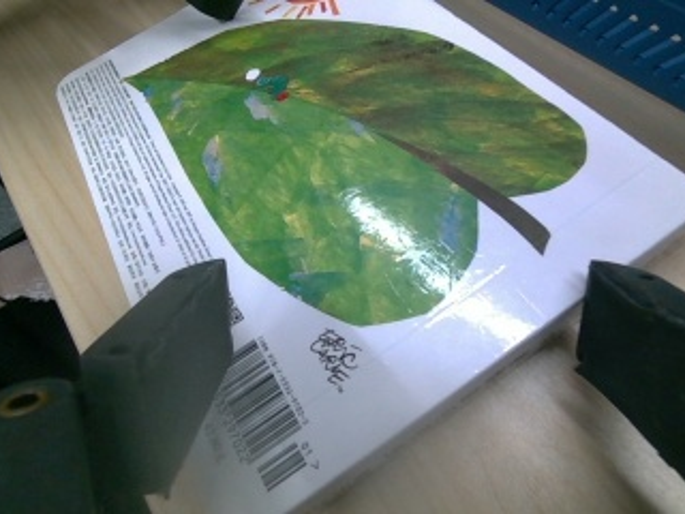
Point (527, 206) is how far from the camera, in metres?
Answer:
0.095 metres
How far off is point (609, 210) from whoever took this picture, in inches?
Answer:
3.6 inches
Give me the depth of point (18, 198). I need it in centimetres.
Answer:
17.3 centimetres
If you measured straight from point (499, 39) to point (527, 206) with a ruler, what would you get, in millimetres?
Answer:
91 millimetres
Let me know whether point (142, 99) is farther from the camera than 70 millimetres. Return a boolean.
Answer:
True
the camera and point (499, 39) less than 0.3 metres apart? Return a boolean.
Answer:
True
